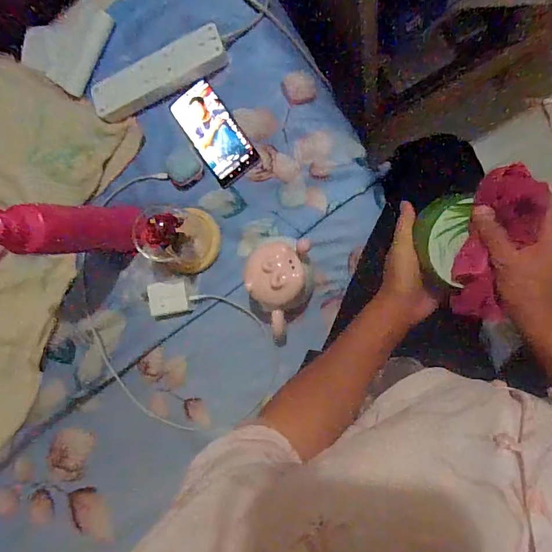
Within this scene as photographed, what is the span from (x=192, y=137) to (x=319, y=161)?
0.199m

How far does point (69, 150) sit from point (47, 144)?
33 millimetres

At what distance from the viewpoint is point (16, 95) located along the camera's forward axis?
0.659m

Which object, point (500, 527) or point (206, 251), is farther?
point (206, 251)

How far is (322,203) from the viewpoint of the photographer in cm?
61.5

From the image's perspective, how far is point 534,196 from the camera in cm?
40.0

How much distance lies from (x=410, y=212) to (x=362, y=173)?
159mm

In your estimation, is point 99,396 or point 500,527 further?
point 99,396

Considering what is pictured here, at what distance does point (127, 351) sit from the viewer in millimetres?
678

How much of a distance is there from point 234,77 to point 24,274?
0.452 meters

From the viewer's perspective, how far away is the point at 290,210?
62.7 cm

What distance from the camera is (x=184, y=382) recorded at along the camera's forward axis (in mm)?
670

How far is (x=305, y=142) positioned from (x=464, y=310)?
324 mm

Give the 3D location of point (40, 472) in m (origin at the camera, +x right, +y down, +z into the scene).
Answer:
(-0.395, 0.331, 0.715)

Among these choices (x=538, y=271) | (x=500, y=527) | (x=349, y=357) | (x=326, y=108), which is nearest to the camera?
(x=500, y=527)

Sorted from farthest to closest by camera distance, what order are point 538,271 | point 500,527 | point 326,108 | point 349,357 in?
point 326,108
point 349,357
point 538,271
point 500,527

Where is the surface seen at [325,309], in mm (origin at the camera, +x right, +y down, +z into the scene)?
(74, 50, 632)

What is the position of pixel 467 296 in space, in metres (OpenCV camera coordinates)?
(0.204, 0.022, 0.454)

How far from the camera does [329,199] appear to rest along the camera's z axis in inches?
24.18

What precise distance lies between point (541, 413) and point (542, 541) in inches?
4.45

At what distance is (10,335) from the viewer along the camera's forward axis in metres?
0.699

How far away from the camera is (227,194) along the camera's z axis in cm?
64.9
